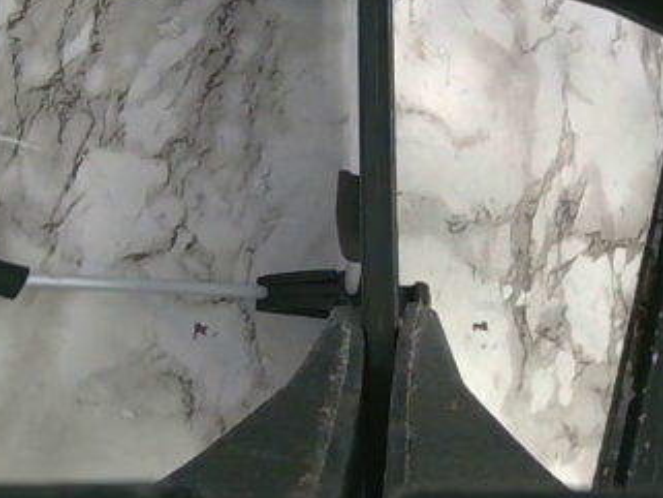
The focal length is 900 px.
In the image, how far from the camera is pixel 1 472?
279 mm

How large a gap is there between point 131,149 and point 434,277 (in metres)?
0.142

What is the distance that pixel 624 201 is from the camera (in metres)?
0.483

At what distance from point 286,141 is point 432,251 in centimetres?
8.3

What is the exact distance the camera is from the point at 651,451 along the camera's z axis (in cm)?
44.9

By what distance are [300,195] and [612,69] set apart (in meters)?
0.240

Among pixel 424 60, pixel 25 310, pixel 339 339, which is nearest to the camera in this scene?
pixel 339 339

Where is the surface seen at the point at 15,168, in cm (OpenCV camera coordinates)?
(-10.1, -2.6, 30.0)

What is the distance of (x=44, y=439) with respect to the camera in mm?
287

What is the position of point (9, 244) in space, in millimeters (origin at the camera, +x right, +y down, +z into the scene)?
(-100, -2, 294)

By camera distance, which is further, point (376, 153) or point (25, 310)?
point (25, 310)

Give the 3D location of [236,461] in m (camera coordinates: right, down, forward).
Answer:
(-0.009, 0.020, 0.085)

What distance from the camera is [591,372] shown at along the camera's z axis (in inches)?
17.20

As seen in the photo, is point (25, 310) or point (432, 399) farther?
point (25, 310)

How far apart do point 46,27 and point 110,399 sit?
12.8 cm

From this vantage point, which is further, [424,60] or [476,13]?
[476,13]

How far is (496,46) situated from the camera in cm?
44.8

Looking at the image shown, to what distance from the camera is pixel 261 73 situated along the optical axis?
36.3 cm

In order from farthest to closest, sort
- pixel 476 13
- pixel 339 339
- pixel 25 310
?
pixel 476 13 > pixel 25 310 > pixel 339 339

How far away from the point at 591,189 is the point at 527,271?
0.075 metres

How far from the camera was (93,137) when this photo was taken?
31.7cm

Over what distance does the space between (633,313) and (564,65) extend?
14.0cm

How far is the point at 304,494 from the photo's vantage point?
0.248 feet
